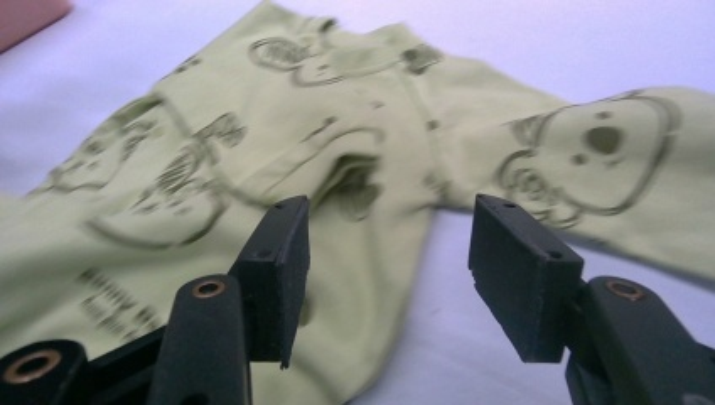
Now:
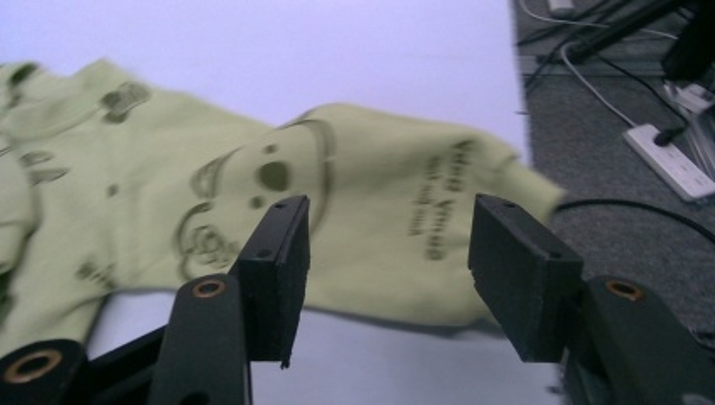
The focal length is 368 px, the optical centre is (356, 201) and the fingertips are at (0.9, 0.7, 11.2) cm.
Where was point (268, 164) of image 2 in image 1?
[600, 128]
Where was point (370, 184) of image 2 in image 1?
[706, 165]
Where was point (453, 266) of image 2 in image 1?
out of view
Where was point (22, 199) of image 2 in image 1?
[369, 116]
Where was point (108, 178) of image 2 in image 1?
[421, 115]
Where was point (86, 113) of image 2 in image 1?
[390, 63]
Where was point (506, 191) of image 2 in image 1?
out of view
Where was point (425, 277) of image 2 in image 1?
out of view
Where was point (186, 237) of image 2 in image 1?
[507, 174]
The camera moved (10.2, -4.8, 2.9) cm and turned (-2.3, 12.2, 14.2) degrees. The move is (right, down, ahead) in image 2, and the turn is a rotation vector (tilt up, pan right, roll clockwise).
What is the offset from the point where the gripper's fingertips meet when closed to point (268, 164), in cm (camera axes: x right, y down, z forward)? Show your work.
Match in image 1: (600, 128)
Lens distortion: small
With the camera's turn undone = (600, 128) rotated by (2.3, -12.2, -14.2) degrees = (479, 77)
Parallax in x = 479 - 268 = 211 px
Pixels from centre = 479 - 356 = 123 px
Depth = (focal length * move right - pixels from centre * move ahead) / parallax = (368 * 10.2 - 123 * 2.9) / 211 = (3753.6 - 356.7) / 211 = 3396.9 / 211 = 16.1 cm
Right of the camera = (x - centre x) * depth / focal length = (268 - 356) * 16.1 / 368 = -3.9 cm
Down from the camera = (y - centre y) * depth / focal length = (164 - 201) * 16.1 / 368 = -1.6 cm
From the fingertips = (right, down, depth) - fingertips = (-3.9, -1.6, 16.1) - (0.9, 0.7, 11.2) = (-4.8, -2.3, 4.9) cm
Would closing now pinch that exact spot? no
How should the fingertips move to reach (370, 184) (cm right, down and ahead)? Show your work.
Match in image 1: (706, 165)
Lens distortion: small
With the camera's turn undone = (706, 165) rotated by (2.3, -12.2, -14.2) degrees = (566, 92)
Parallax in x = 566 - 370 = 196 px
Pixels from centre = 566 - 356 = 210 px
Depth = (focal length * move right - pixels from centre * move ahead) / parallax = (368 * 10.2 - 210 * 2.9) / 196 = (3753.6 - 609) / 196 = 3144.6 / 196 = 16.0 cm
Right of the camera = (x - centre x) * depth / focal length = (370 - 356) * 16.0 / 368 = 0.6 cm
Down from the camera = (y - centre y) * depth / focal length = (184 - 201) * 16.0 / 368 = -0.7 cm
From the fingertips = (right, down, depth) - fingertips = (0.6, -0.7, 16.0) - (0.9, 0.7, 11.2) = (-0.3, -1.4, 4.8) cm
Would closing now pinch that exact spot? no
